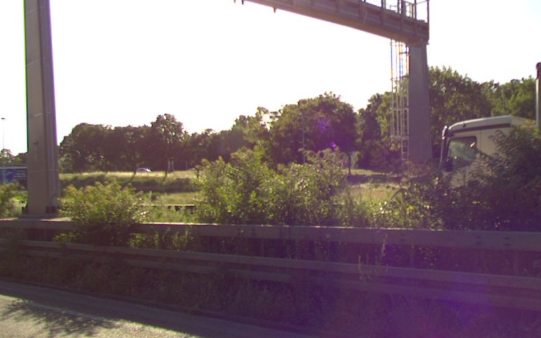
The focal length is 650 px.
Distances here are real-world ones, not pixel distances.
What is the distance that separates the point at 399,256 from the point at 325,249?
5.95 ft

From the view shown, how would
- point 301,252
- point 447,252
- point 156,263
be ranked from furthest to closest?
1. point 156,263
2. point 301,252
3. point 447,252

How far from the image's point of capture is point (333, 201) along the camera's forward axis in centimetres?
939

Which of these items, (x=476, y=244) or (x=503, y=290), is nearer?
(x=503, y=290)

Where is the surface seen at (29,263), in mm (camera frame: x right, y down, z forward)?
(-4765, 1869, 13767)

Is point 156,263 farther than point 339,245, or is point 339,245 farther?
point 156,263

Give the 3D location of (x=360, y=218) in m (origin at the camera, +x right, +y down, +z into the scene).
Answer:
(1.18, 0.62, 8.31)

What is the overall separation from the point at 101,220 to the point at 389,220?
6.10 metres

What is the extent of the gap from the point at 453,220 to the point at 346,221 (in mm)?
1675

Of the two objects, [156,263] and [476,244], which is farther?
[156,263]

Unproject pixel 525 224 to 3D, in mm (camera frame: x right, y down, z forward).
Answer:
(2751, 583, 6719)

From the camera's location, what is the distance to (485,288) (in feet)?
20.5

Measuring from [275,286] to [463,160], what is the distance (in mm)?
2915

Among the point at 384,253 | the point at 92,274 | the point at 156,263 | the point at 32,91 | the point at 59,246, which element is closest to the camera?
the point at 384,253

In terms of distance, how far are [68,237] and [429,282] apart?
788 cm

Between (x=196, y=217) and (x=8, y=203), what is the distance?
9.97 metres

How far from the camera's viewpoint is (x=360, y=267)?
742 centimetres

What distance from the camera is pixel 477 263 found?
7.09 metres

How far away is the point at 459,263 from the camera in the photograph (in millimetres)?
7655

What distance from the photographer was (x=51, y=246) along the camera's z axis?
13.5 meters

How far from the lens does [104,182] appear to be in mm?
14581

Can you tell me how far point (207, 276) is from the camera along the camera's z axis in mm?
9820

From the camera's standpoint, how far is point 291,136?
76.6 m
